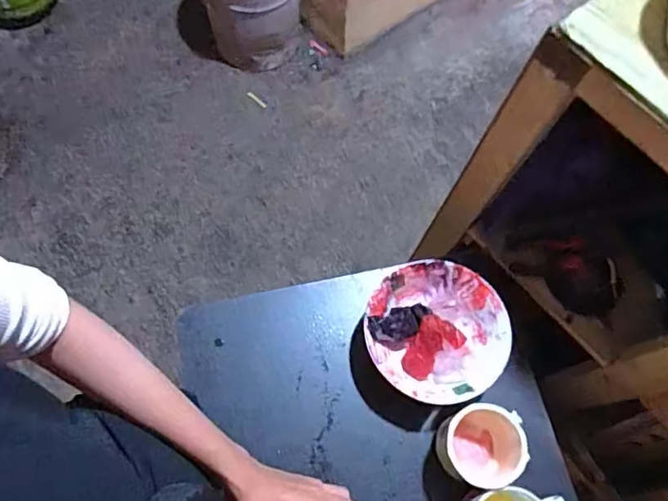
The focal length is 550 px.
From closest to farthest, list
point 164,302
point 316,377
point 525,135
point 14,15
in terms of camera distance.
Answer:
point 525,135
point 316,377
point 164,302
point 14,15

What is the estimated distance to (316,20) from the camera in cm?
163.6

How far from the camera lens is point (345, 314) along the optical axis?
0.649 meters

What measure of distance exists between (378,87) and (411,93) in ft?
0.331

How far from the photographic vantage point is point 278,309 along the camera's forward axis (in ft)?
2.150

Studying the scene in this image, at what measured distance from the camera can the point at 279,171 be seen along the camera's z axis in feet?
5.061

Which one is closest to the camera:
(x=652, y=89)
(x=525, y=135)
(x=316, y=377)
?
(x=652, y=89)

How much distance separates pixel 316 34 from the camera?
1679mm

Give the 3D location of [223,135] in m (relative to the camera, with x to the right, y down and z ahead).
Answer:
(-0.322, -0.334, 1.576)

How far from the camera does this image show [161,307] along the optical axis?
137.2 centimetres

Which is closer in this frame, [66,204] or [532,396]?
[532,396]

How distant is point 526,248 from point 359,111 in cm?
100.3

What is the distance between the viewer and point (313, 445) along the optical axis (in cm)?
60.6

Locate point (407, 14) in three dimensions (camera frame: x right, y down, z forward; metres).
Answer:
(0.234, -0.752, 1.762)

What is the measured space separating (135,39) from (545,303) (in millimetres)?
1467

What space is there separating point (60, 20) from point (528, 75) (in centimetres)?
162.6

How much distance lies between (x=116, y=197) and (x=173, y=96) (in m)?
0.367

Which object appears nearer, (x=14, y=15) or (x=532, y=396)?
(x=532, y=396)

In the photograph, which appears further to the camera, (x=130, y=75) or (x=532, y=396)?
(x=130, y=75)

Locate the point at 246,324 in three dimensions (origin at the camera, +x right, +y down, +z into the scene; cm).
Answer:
(-10.5, 8.8, 65.1)

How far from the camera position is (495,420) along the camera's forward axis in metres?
0.629

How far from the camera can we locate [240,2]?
4.661ft

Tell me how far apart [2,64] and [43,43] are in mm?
141
